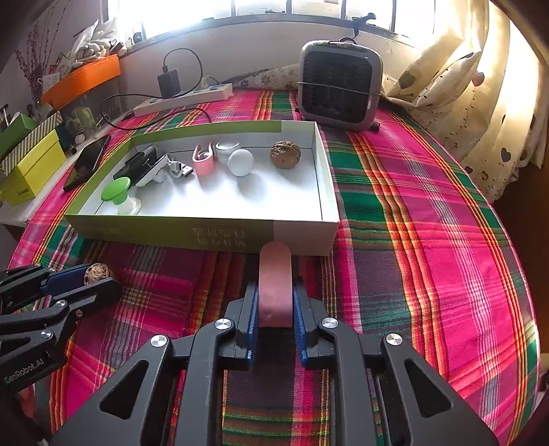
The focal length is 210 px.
Let me know the depth of the surface at x=338, y=185. Roughly is fine.
Answer:
In this image, the depth of the surface at x=338, y=185 is roughly 191 millimetres.
Which is further into the scene, the surface at x=201, y=226 or the surface at x=318, y=199?
Answer:
In this photo, of the surface at x=201, y=226 and the surface at x=318, y=199, the more distant one is the surface at x=318, y=199.
For this image, determine the depth of the surface at x=415, y=224. Roughly is fine.
Answer:
The camera sees the surface at x=415, y=224 at a depth of 159 millimetres.
dist the surface at x=318, y=199 to the surface at x=201, y=226? Roughly is fine.
Answer:
In the real scene, the surface at x=318, y=199 and the surface at x=201, y=226 are separated by 100 millimetres, point to point.
How far does the camera sit from the surface at x=381, y=268? Roughly is fine.
Answer:
From where the picture was taken, the surface at x=381, y=268 is about 135 millimetres away.
I want to know how far the surface at x=449, y=230 is from the camera. Roughly is fine.
Answer:
The distance between the lens and the surface at x=449, y=230 is 154 millimetres.
distance camera the surface at x=425, y=139
Roughly is fine.
Answer:
The camera sees the surface at x=425, y=139 at a depth of 290 millimetres.
